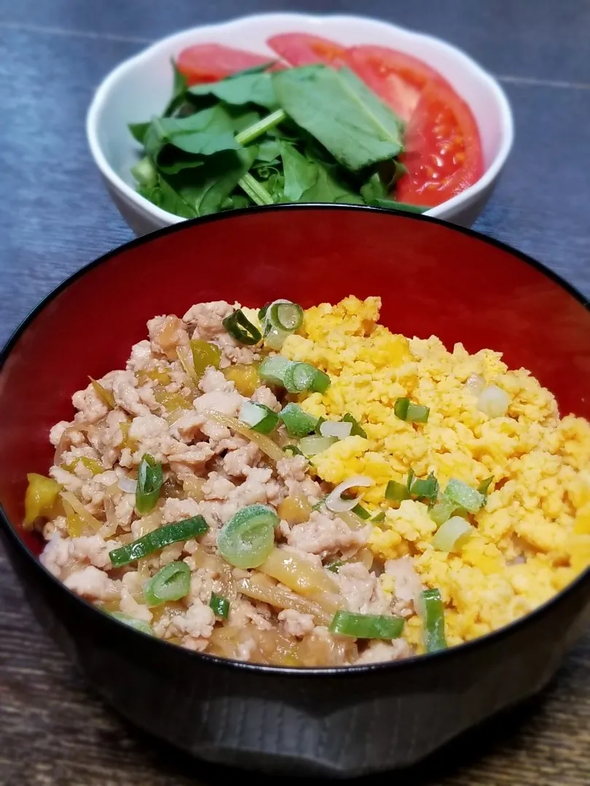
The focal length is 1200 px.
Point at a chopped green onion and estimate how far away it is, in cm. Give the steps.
Position in the image: (158, 540)
Edge pixels: (111, 560), (205, 521)
Span in pixels = √((205 − 111)² + (560 − 521)²) = 102 px
Real span ≈ 2.4 cm
Depth = focal length × real span / span in pixels = 1200 × 2.4 / 102 = 28.2 cm
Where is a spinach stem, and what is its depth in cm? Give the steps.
Position in the image: (261, 127)
Edge pixels: (237, 141), (285, 112)
Span in pixels = √((285 − 237)² + (141 − 112)²) = 56 px
Real span ≈ 1.7 cm
Depth = focal length × real span / span in pixels = 1200 × 1.7 / 56 = 36.4 cm
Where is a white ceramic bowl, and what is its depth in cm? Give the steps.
Position in the image: (253, 32)
Edge pixels: (89, 108), (505, 95)
Span in pixels = √((505 − 89)² + (108 − 95)²) = 416 px
Real span ≈ 13.4 cm
Depth = focal length × real span / span in pixels = 1200 × 13.4 / 416 = 38.7 cm
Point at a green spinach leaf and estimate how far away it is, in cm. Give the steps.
Position in the image: (340, 114)
Edge pixels: (277, 71), (396, 155)
Span in pixels = √((396 − 277)² + (155 − 71)²) = 146 px
Real span ≈ 4.5 cm
Depth = focal length × real span / span in pixels = 1200 × 4.5 / 146 = 37.0 cm
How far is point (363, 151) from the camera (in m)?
0.358
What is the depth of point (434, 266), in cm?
32.0
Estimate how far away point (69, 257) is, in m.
0.381
